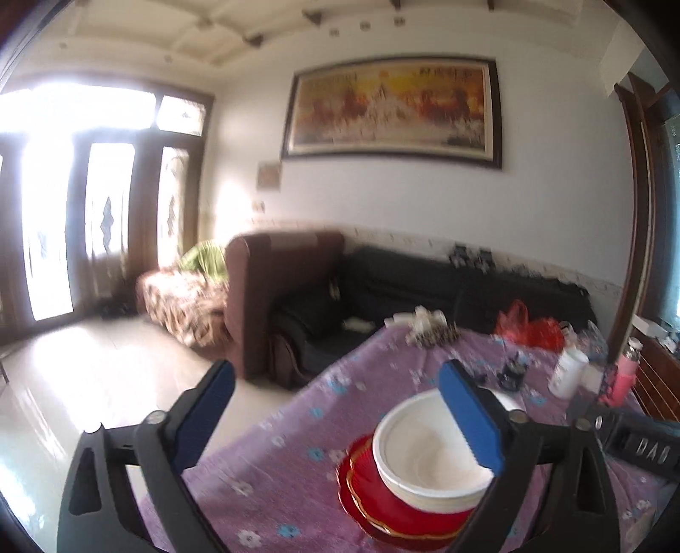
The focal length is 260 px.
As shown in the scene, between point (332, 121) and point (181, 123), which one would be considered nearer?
point (332, 121)

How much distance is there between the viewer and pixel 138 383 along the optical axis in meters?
1.224

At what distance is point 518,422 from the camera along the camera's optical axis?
0.201ft

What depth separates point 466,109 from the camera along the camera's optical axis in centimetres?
142.0

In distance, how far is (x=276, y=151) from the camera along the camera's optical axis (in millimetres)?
2274

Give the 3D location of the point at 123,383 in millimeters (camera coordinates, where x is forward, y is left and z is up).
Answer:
(1162, 1375, -619)

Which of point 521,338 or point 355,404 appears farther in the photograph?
point 521,338

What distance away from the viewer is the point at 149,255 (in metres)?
2.403

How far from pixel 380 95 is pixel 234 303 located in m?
1.918

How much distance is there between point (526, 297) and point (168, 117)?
151.72 inches

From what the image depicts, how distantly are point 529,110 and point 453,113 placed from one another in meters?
0.627

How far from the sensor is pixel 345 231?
6.866ft

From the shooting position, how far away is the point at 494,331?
52.39 inches

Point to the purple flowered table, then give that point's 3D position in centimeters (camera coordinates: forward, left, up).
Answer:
(298, 447), at (31.1, 5.5, -22.2)

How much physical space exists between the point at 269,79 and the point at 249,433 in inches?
126.51

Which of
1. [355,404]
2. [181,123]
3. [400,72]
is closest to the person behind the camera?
[355,404]

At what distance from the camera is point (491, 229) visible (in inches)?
61.22

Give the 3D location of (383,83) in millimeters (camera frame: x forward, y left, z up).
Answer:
(1655, -383, 1690)
